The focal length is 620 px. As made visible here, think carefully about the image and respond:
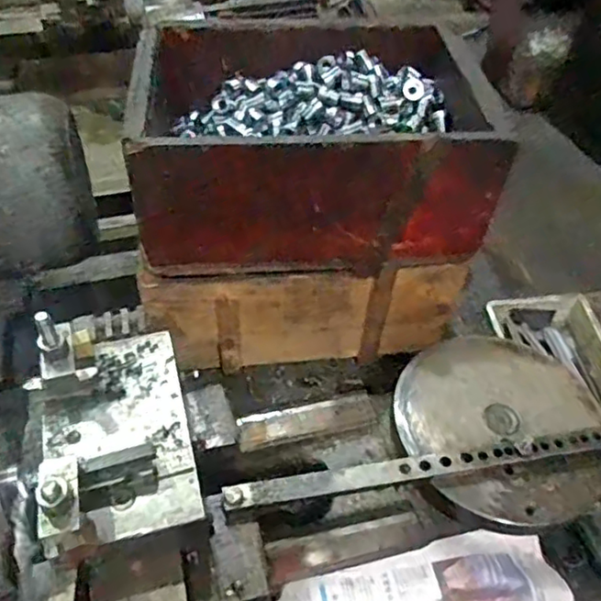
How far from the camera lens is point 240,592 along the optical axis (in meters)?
0.462

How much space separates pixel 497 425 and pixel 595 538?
0.626ft

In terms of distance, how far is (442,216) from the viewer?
0.616m

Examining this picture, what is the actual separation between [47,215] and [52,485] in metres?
0.339

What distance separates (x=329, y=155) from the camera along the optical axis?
0.554 meters

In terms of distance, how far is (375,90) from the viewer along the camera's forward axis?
2.206ft

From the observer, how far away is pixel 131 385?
0.510 m

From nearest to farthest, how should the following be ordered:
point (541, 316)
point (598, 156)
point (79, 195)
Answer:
point (79, 195) < point (541, 316) < point (598, 156)

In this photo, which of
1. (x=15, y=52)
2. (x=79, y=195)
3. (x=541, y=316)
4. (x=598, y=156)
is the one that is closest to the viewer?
(x=79, y=195)

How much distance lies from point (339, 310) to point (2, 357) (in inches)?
14.88

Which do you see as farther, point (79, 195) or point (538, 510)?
point (79, 195)

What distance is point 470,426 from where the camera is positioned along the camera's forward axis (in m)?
0.562

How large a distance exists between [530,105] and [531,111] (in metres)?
0.068

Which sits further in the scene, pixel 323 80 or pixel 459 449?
pixel 323 80

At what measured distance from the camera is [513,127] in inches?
104.42

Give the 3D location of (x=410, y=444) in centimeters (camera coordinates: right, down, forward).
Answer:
(9.7, 12.8, 55.2)

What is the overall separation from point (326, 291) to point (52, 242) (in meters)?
0.300

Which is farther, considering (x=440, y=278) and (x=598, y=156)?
(x=598, y=156)

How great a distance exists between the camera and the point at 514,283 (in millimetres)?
919

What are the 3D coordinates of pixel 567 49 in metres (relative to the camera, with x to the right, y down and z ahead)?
(1.070, -1.010, 2.554)

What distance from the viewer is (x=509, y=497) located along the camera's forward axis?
524 mm

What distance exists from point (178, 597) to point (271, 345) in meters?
0.347

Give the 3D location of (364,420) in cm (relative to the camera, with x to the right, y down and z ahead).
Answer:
(6.1, 11.5, 59.3)
